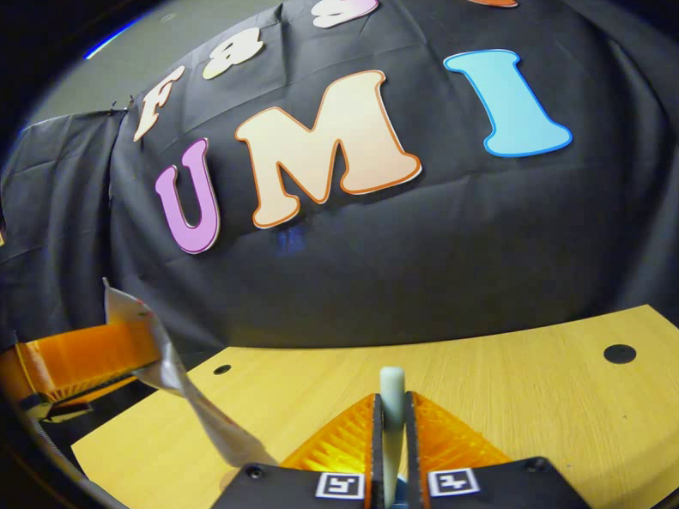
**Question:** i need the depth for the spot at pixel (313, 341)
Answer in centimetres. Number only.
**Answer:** 61.8

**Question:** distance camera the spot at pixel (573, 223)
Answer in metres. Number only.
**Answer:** 0.333

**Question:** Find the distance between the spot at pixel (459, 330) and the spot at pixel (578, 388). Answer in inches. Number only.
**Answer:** 10.9

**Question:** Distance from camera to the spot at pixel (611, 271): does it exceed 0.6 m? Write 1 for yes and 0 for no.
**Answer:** 0

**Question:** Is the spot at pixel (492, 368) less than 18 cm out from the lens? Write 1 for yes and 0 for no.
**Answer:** 0

